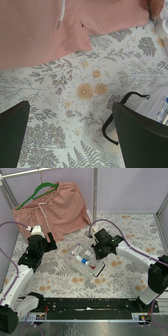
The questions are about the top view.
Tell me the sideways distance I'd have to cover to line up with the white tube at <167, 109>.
Right 15.6 centimeters.

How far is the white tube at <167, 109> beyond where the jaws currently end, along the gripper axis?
4.5 centimeters.

